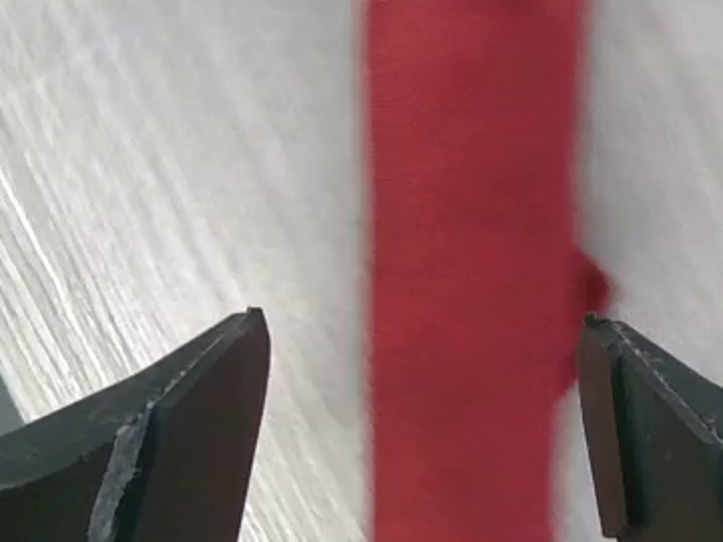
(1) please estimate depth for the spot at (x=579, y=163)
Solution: 0.231 m.
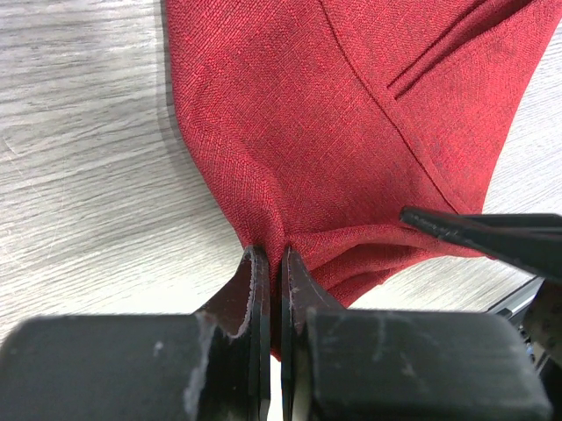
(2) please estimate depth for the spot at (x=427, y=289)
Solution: 0.298 m.
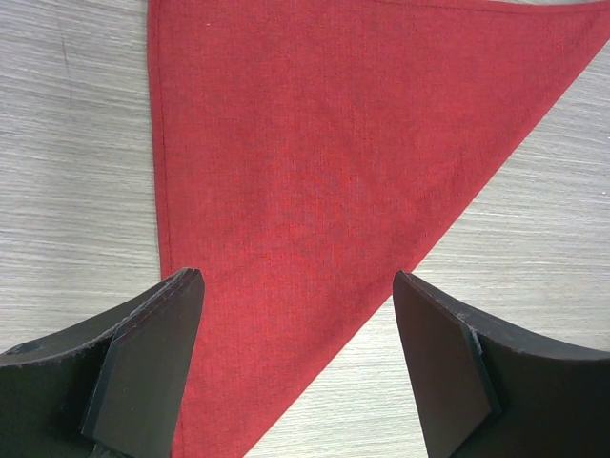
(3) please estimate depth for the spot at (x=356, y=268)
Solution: 0.362 m.
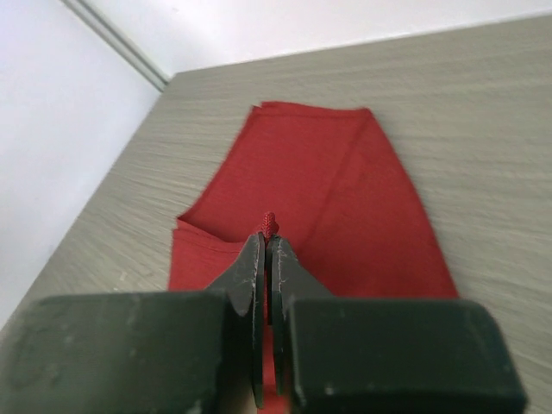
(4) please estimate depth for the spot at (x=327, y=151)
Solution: 0.333 m.
